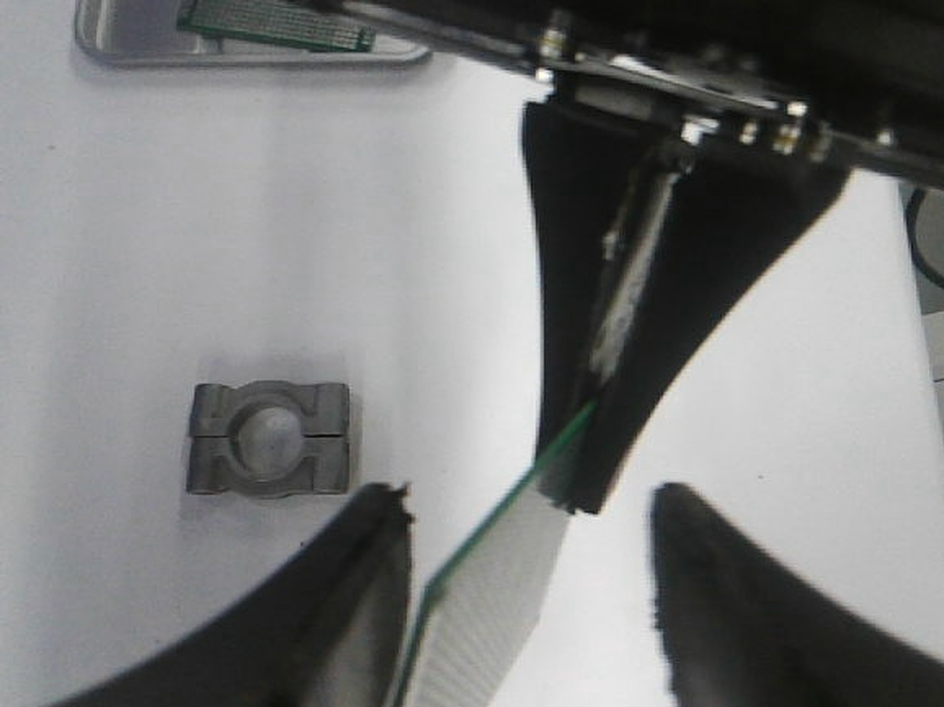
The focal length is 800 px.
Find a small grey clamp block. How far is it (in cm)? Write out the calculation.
Location: (270, 440)
Edge pixels: (191, 439), (347, 439)
Span in the image = 347 - 191 = 156 px
Real span ≈ 5.2 cm
Depth = focal length × real span / span in the image = 800 × 5.2 / 156 = 26.7 cm
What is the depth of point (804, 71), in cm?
11.0
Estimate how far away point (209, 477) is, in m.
0.272
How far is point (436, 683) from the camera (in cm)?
11.6
